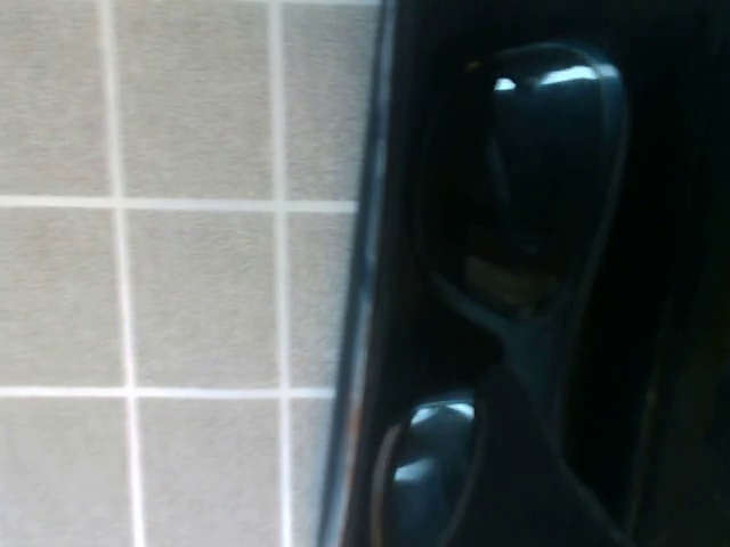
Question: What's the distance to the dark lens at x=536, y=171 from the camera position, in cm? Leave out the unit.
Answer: 14.9

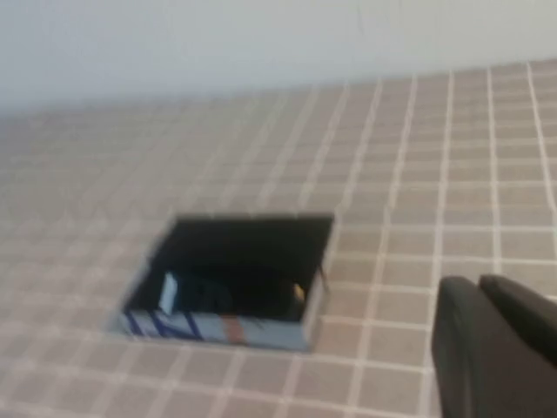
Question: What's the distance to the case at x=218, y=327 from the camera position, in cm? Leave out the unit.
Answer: 40.7

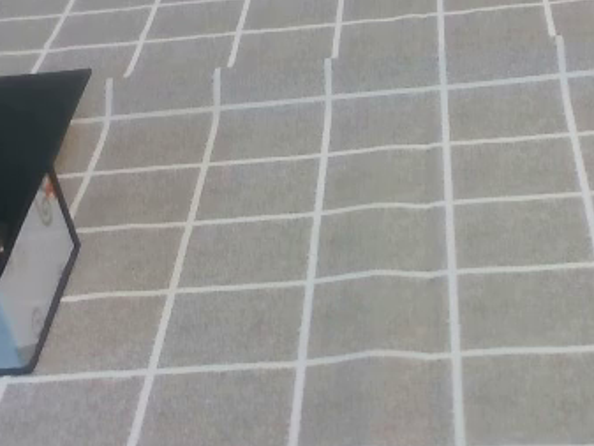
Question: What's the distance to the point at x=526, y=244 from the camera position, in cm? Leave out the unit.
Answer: 36.1

